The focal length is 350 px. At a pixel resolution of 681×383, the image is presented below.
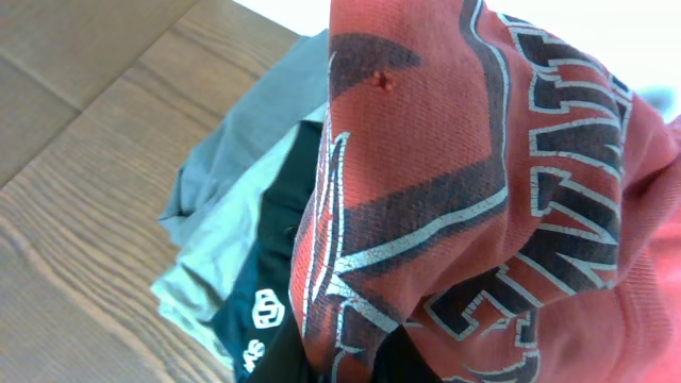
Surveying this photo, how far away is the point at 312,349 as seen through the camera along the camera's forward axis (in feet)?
0.22

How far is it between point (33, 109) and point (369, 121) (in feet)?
1.44

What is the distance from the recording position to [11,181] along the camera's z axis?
34.7 cm

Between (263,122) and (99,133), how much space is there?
186 mm

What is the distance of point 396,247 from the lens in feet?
0.21

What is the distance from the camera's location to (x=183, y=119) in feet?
1.21

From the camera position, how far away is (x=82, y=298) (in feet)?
1.00

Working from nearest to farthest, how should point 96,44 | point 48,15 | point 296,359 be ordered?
point 296,359 → point 48,15 → point 96,44

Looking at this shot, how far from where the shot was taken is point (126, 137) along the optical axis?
36.3 centimetres

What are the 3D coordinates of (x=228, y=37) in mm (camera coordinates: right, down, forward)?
(-136, -183, 407)

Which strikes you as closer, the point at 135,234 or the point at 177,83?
the point at 135,234

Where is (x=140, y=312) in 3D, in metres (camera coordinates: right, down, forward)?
(-0.178, 0.106, 0.302)

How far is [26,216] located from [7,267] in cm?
4.9

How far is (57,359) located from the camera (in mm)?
290

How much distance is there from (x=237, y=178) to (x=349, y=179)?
258 millimetres

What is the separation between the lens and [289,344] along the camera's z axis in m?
0.07

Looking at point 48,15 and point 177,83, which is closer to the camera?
point 48,15
